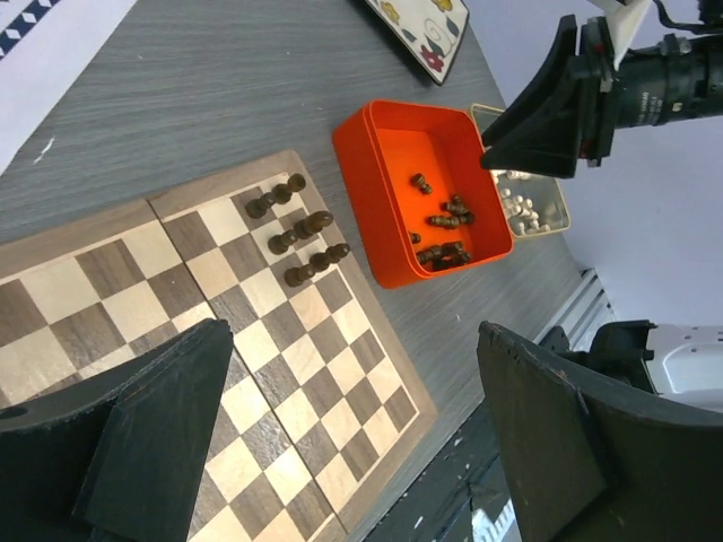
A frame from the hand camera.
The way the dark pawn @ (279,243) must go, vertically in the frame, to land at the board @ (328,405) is down.
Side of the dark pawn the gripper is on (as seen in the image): right
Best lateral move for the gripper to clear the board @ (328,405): right.
